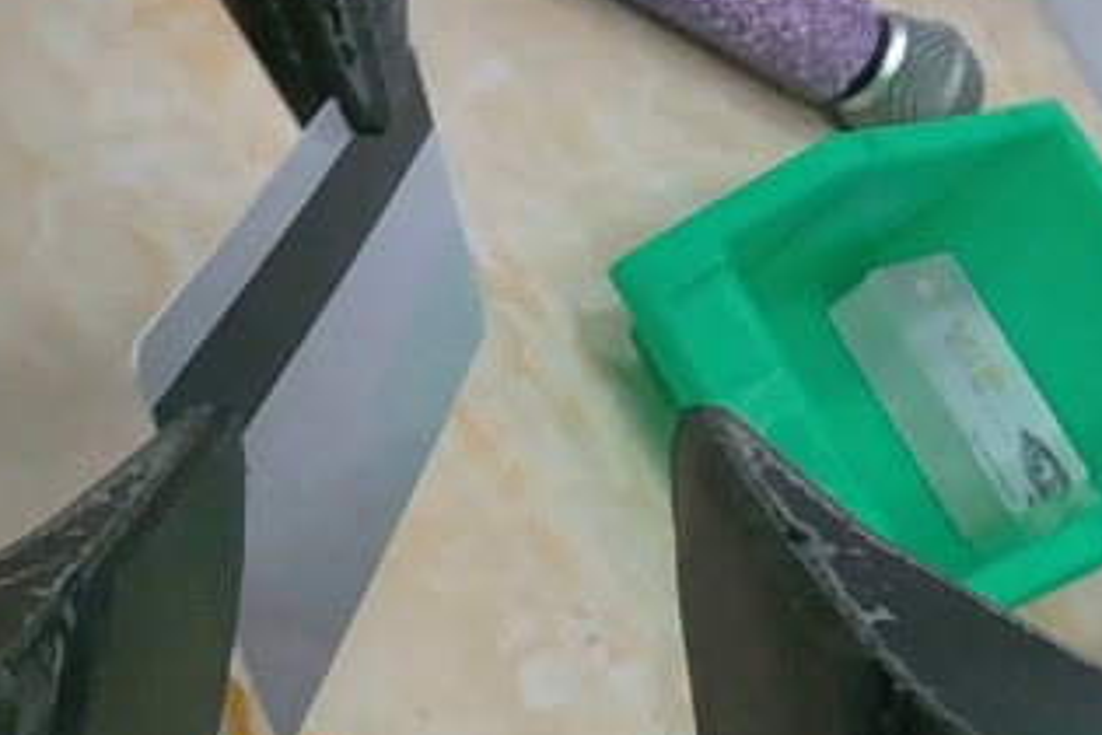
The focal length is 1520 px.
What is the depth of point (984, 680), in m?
0.083
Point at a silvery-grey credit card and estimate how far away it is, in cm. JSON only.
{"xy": [316, 334], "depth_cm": 17.5}
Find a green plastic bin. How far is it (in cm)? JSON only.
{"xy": [862, 194], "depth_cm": 41.8}
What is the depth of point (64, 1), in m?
0.370
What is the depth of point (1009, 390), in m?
0.483
